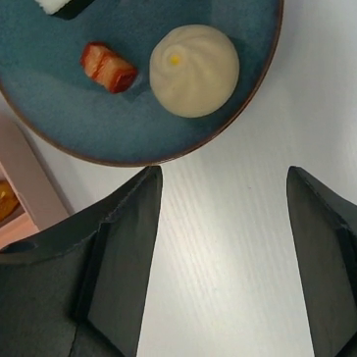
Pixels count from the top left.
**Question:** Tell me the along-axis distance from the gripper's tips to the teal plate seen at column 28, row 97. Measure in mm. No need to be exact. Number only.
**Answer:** 111

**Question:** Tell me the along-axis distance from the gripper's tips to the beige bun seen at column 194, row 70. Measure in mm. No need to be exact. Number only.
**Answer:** 87

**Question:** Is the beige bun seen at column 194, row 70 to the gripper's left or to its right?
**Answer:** left

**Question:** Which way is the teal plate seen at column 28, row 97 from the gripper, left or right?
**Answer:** left

